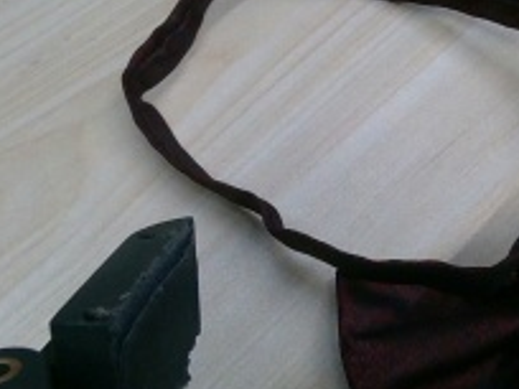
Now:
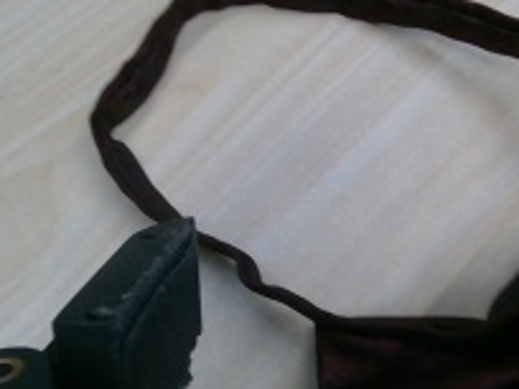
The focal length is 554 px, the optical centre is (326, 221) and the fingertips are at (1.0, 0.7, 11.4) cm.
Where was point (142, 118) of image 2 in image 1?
[171, 84]
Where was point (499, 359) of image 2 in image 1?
[518, 305]
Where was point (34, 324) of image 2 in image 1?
[61, 270]
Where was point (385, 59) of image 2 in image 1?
[406, 35]
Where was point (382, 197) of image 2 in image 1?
[402, 161]
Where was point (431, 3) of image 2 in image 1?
out of view
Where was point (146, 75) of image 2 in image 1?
[176, 43]
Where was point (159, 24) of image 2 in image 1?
out of view
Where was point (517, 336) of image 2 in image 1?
out of view
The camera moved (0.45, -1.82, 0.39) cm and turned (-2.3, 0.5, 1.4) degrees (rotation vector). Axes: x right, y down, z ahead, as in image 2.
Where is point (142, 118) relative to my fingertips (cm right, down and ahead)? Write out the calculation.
Same point in image 1: (171, 84)
Lens distortion: small
With the camera's turn undone = (171, 84) rotated by (2.3, -0.5, -1.4) degrees = (160, 64)
Shift in y = 64 - 118 = -54 px
Pixels from centre = 64 - 221 = -157 px
Depth = (focal length · move down - pixels from centre · move ahead) / shift = (554 · (-1.82) - (-157) · 0.39) / (-54) = (-1008.28 - (-61.23)) / (-54) = -947.05 / (-54) = 17.5 cm
Right of the camera = (x - centre x) · depth / focal length = (142 - 326) · 17.5 / 554 = -5.8 cm
Down from the camera = (y - centre y) · depth / focal length = (118 - 221) · 17.5 / 554 = -3.3 cm
From the fingertips = (right, down, depth) - fingertips = (-5.8, -3.3, 17.5) - (1.0, 0.7, 11.4) = (-6.8, -4.0, 6.1) cm
Would closing now pinch that exact spot? no
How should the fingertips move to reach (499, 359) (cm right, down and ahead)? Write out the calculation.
Same point in image 1: (518, 305)
Lens distortion: small
With the camera's turn undone = (518, 305) rotated by (2.3, -0.5, -1.4) degrees = (513, 278)
Shift in y = 278 - 359 = -81 px
Pixels from centre = 278 - 221 = 57 px
Depth = (focal length · move down - pixels from centre · move ahead) / shift = (554 · (-1.82) - 57 · 0.39) / (-81) = (-1008.28 - 22.23) / (-81) = -1030.51 / (-81) = 12.7 cm
Right of the camera = (x - centre x) · depth / focal length = (499 - 326) · 12.7 / 554 = 4.0 cm
Down from the camera = (y - centre y) · depth / focal length = (359 - 221) · 12.7 / 554 = 3.2 cm
From the fingertips = (right, down, depth) - fingertips = (4.0, 3.2, 12.7) - (1.0, 0.7, 11.4) = (3.0, 2.5, 1.3) cm
Would closing now pinch that exact spot? no
